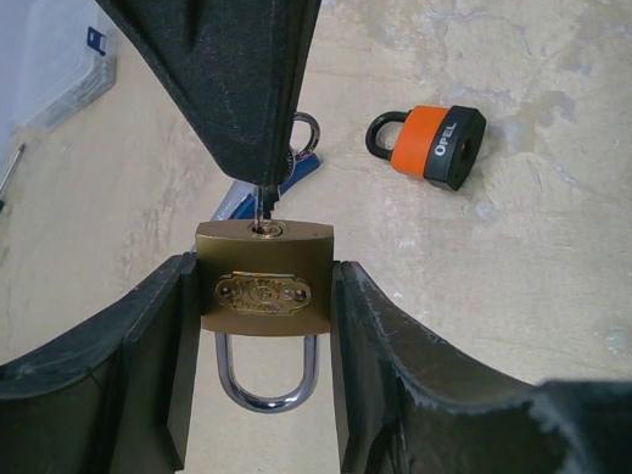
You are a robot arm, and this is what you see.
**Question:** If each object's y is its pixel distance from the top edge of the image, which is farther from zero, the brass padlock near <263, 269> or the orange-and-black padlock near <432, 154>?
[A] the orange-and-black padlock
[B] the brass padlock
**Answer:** B

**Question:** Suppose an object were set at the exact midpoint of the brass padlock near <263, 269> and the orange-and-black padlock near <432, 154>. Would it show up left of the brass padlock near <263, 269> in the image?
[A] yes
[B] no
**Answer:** B

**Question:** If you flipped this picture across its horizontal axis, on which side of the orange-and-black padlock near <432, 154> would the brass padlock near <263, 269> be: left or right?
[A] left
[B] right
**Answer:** A

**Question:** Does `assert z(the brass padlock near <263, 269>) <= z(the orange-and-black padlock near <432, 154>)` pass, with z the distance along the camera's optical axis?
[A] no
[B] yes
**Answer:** B

